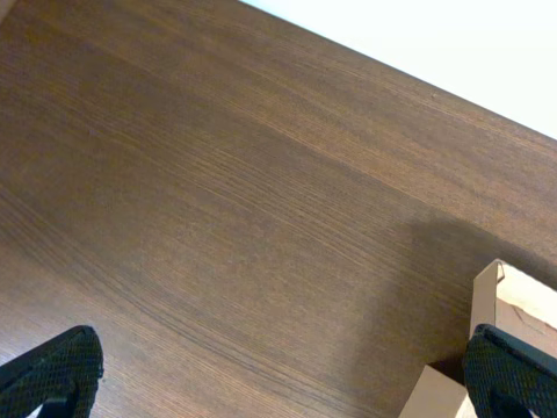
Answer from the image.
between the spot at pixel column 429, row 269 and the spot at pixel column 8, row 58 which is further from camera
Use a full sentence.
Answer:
From the camera's viewpoint, the farther of the spot at pixel column 429, row 269 and the spot at pixel column 8, row 58 is the spot at pixel column 8, row 58.
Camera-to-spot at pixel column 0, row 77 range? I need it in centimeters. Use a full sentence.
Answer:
The depth at the spot at pixel column 0, row 77 is 50.9 centimeters.
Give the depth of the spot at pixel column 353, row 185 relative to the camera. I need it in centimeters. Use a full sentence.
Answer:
From where the picture was taken, the spot at pixel column 353, row 185 is about 46.2 centimeters away.
